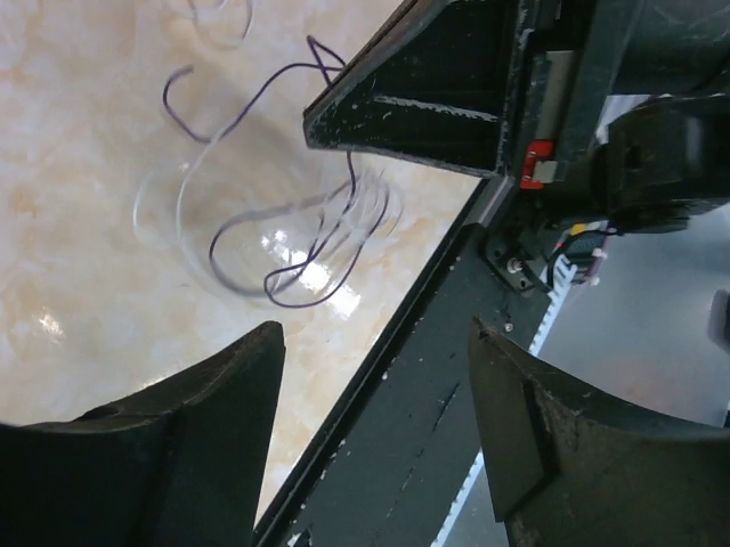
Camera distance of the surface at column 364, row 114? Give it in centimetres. 16.2 centimetres
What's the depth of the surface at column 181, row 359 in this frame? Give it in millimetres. 250 millimetres
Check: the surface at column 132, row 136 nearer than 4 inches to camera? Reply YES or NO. NO
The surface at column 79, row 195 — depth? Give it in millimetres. 225 millimetres
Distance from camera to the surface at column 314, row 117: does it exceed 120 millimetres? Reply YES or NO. YES
